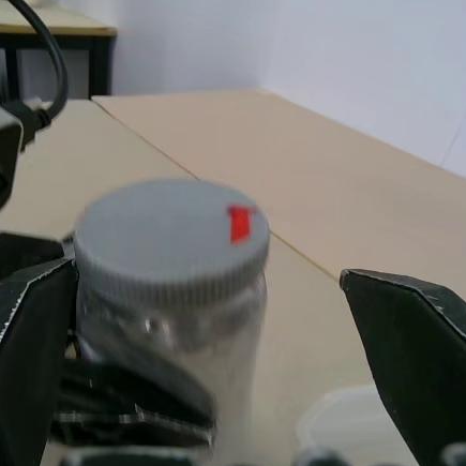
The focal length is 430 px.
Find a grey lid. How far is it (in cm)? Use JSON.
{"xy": [155, 243], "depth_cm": 9.4}
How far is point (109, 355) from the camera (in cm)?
10.6
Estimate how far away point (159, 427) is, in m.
0.104
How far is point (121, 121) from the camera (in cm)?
62.3
